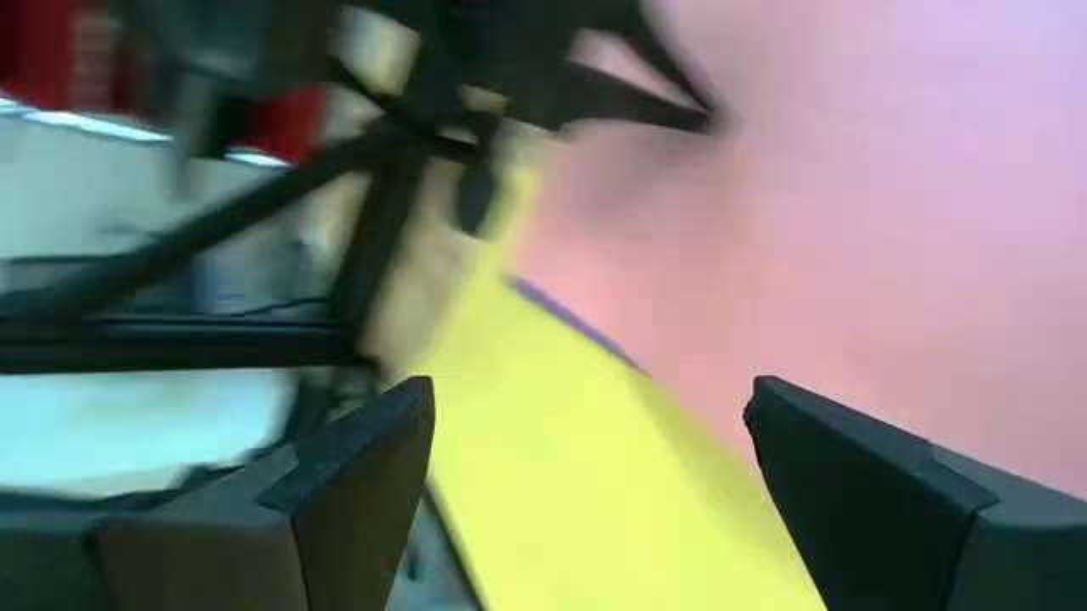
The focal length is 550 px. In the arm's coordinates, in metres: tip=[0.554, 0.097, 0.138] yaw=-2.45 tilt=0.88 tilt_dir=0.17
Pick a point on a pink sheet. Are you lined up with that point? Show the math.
Pink sheet: pixel (839, 248)
Spot straight below the gripper: (852, 366)
Offset right in the image: about -0.004 m
Offset up in the image: about 0.046 m
Image right, in the arm's axes = (cos(yaw), sin(yaw)) = (cos(-2.45), sin(-2.45)) = (-0.770, -0.638)
Image up, in the arm's axes = (-sin(yaw), cos(yaw)) = (0.638, -0.770)
Move = offset right * image right + offset up * image up = -0.004 * (-0.770, -0.638) + 0.046 * (0.638, -0.770) = (0.032, -0.033) m
Target = tip + move = (0.554, 0.097) + (0.032, -0.033) = (0.586, 0.064) m
Length of the move = sqrt(0.032^2 + (-0.033)^2) = 0.046 m
Lined up (within 0.02 m)? 0.046 >= 0.02, so no
